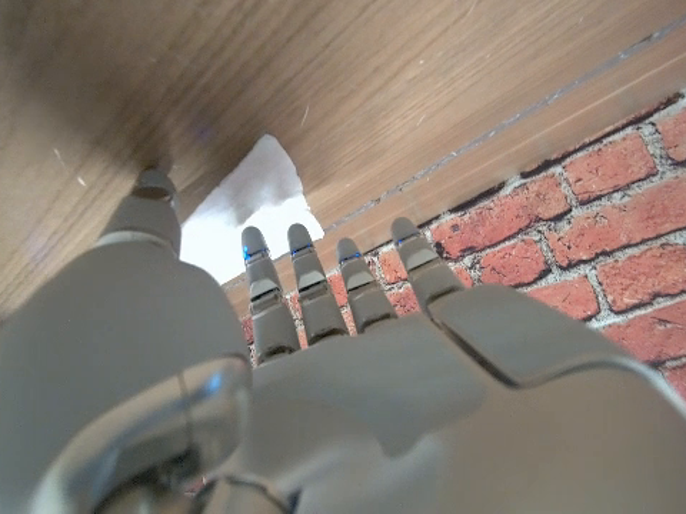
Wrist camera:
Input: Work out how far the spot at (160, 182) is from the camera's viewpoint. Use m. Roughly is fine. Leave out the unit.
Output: 0.12
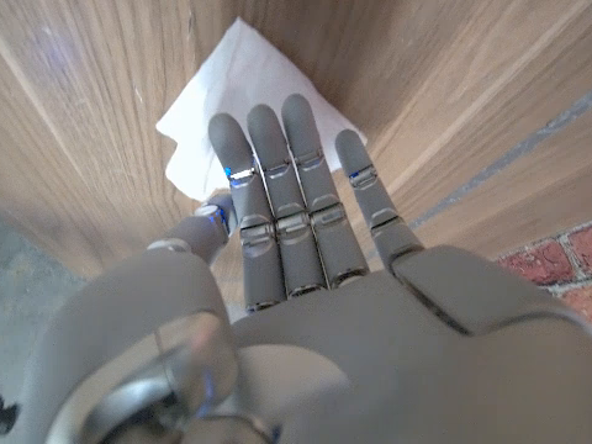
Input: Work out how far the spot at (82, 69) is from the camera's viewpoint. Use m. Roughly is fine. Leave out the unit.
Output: 0.14
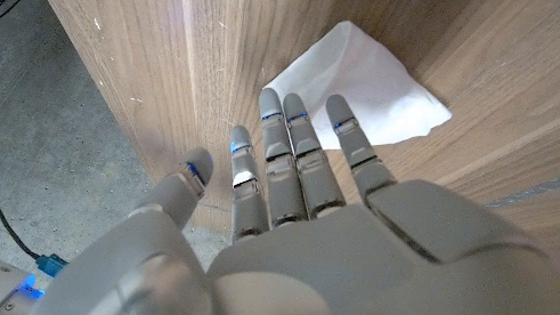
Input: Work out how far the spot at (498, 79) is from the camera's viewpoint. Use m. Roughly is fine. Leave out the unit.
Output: 0.18
